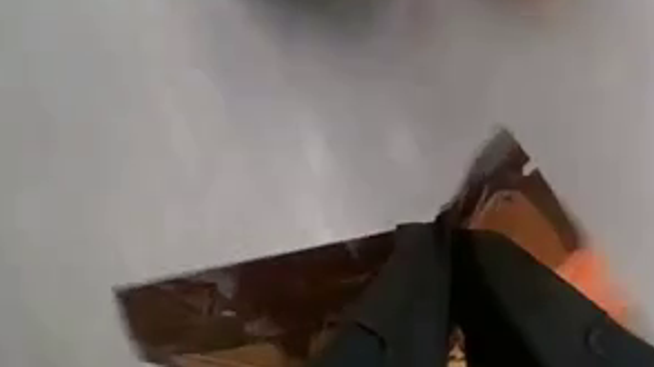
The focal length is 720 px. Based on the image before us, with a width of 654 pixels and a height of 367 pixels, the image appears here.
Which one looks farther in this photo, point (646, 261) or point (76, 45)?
point (76, 45)

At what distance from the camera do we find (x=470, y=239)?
0.10 metres

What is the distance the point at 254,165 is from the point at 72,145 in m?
0.07

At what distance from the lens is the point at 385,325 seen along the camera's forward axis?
0.243 ft

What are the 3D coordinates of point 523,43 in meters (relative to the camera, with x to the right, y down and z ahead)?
(0.074, -0.052, 0.262)

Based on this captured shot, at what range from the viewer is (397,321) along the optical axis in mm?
74

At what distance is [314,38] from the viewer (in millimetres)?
276

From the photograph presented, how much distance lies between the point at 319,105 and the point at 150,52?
0.07m

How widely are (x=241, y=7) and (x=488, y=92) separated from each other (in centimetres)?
10.1

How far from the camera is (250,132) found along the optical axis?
284 millimetres

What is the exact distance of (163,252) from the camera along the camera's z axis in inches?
11.65

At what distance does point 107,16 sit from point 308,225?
4.51 inches

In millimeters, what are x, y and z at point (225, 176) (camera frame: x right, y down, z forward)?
(-39, -3, 288)

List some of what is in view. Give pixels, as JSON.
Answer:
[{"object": "flat orange-brown spice packet", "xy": [332, 314]}]

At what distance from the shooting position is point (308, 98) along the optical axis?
279 mm

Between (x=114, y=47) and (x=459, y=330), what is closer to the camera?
(x=459, y=330)

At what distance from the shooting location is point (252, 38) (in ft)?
0.92

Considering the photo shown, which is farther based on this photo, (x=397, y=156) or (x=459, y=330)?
(x=397, y=156)
